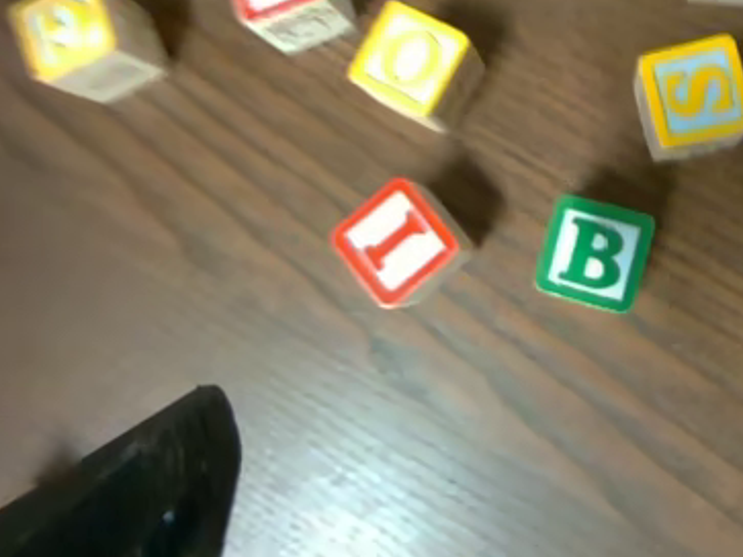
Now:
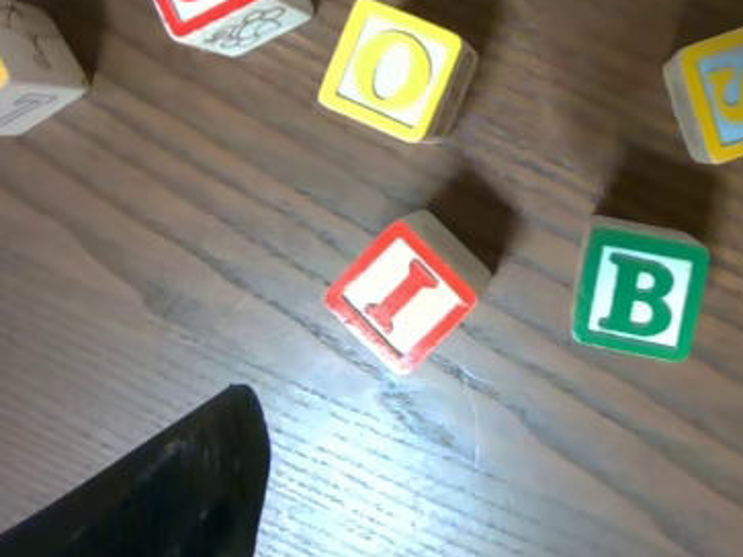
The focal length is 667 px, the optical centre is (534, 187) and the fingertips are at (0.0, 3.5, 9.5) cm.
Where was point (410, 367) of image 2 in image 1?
[394, 302]
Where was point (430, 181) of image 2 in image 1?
[433, 164]
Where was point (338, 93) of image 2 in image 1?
[366, 73]
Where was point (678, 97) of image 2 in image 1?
[642, 104]
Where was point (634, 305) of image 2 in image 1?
[589, 262]
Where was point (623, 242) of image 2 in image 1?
[584, 208]
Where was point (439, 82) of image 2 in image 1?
[447, 71]
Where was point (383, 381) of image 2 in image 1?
[371, 337]
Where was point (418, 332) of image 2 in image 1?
[405, 272]
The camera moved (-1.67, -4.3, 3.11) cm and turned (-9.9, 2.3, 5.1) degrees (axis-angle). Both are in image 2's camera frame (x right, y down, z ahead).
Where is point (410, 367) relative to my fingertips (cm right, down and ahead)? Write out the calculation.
Same point in image 1: (394, 302)
Lens distortion: small
With the camera's turn undone = (394, 302) rotated by (9.9, -2.3, -5.1) degrees = (374, 199)
Disparity in y = 199 - 367 = -168 px
Pixels from centre = 199 - 187 = 12 px
Depth = (focal length * move down - pixels from centre * move ahead) / disparity = (667 * (-4.3) - 12 * 3.11) / (-168) = (-2868.1 - 37.32) / (-168) = -2905.42 / (-168) = 17.3 cm
Right of the camera = (x - centre x) * depth / focal length = (410 - 534) * 17.3 / 667 = -3.2 cm
Down from the camera = (y - centre y) * depth / focal length = (367 - 187) * 17.3 / 667 = 4.7 cm
Offset = (right, down, depth) - fingertips = (-3.2, 4.7, 17.3) - (0.0, 3.5, 9.5) = (-3.2, 1.2, 7.8) cm
Would the fingertips close on that exact spot? no
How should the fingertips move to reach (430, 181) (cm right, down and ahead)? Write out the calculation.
Same point in image 1: (433, 164)
Lens distortion: small
With the camera's turn undone = (433, 164) rotated by (9.9, -2.3, -5.1) degrees = (396, 57)
Disparity in y = 57 - 181 = -124 px
Pixels from centre = 57 - 187 = -130 px
Depth = (focal length * move down - pixels from centre * move ahead) / disparity = (667 * (-4.3) - (-130) * 3.11) / (-124) = (-2868.1 - (-404.3)) / (-124) = -2463.8 / (-124) = 19.9 cm
Right of the camera = (x - centre x) * depth / focal length = (430 - 534) * 19.9 / 667 = -3.1 cm
Down from the camera = (y - centre y) * depth / focal length = (181 - 187) * 19.9 / 667 = -0.2 cm
Offset = (right, down, depth) - fingertips = (-3.1, -0.2, 19.9) - (0.0, 3.5, 9.5) = (-3.1, -3.7, 10.4) cm
Would the fingertips close on that exact spot? no
